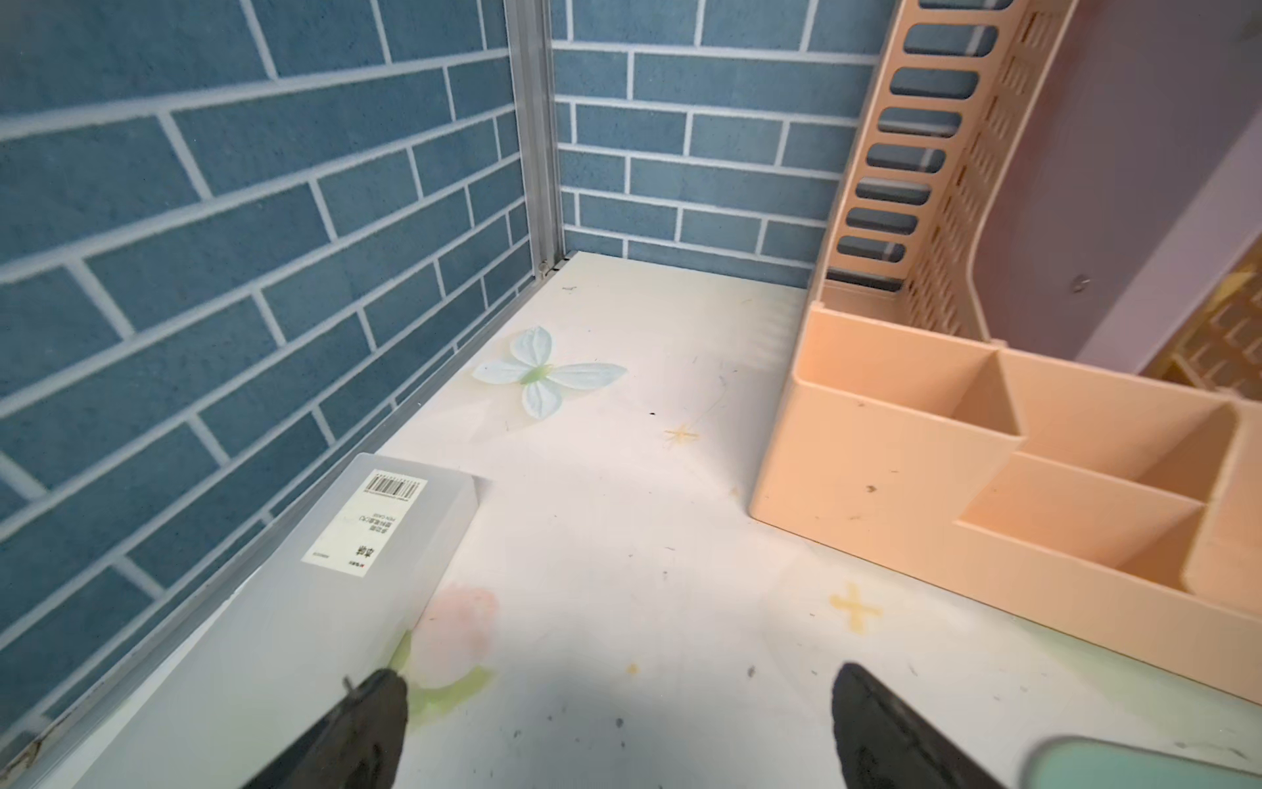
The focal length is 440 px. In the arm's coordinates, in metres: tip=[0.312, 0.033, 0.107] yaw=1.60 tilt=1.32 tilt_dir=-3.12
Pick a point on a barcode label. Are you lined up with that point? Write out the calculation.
Barcode label: pixel (401, 488)
Where the gripper would land if it went straight down: below the image
Error right in the image ≈ -0.111 m
Error up in the image ≈ 0.116 m
Image right, in the arm's axes = (cos(yaw), sin(yaw)) = (cos(1.60), sin(1.60)) = (-0.029, 1.000)
Image up, in the arm's axes = (-sin(yaw), cos(yaw)) = (-1.000, -0.029)
Move = error right * image right + error up * image up = -0.111 * (-0.029, 1.000) + 0.116 * (-1.000, -0.029) = (-0.113, -0.114) m
New position = tip + move = (0.312, 0.033) + (-0.113, -0.114) = (0.199, -0.081) m
Distance to move = sqrt((-0.113)^2 + (-0.114)^2) = 0.161 m
Lined up (within 0.02 m)? 0.161 >= 0.02, so no
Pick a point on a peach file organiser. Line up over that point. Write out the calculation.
Peach file organiser: pixel (1058, 488)
Where the gripper would land if it went straight down: below the image
Error right in the image ≈ 0.192 m
Error up in the image ≈ 0.086 m
Image right, in the arm's axes = (cos(yaw), sin(yaw)) = (cos(1.60), sin(1.60)) = (-0.029, 1.000)
Image up, in the arm's axes = (-sin(yaw), cos(yaw)) = (-1.000, -0.029)
Move = error right * image right + error up * image up = 0.192 * (-0.029, 1.000) + 0.086 * (-1.000, -0.029) = (-0.092, 0.190) m
New position = tip + move = (0.312, 0.033) + (-0.092, 0.190) = (0.220, 0.223) m
Distance to move = sqrt((-0.092)^2 + 0.190^2) = 0.211 m
Lined up to begin with (within 0.02 m)? 0.211 >= 0.02, so no
